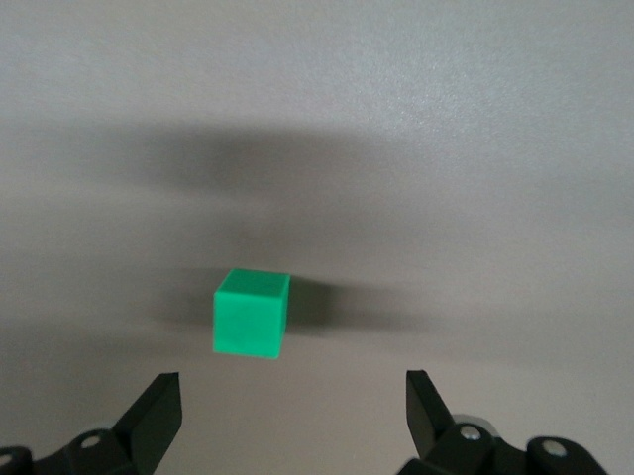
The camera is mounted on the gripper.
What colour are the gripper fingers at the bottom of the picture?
The gripper fingers are black.
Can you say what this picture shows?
A green cube sits on a plain greyish surface, with two black gripper fingers reaching in from the bottom corners.
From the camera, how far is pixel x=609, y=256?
Approximately 0.21 m
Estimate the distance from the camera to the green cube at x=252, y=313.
Approximately 0.20 m
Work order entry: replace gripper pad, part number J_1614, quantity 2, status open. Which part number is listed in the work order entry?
J_1614
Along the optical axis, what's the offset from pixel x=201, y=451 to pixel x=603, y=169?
Approximately -0.07 m
